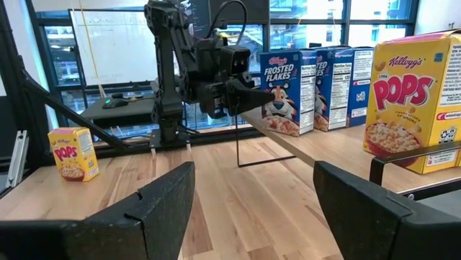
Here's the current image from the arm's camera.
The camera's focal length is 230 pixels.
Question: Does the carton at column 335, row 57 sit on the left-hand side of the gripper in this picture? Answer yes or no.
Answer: No.

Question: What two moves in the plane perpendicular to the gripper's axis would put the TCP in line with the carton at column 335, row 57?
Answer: Right by 12.9 cm, then up by 3.7 cm.

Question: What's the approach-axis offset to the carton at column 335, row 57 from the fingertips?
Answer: 24.5 cm.

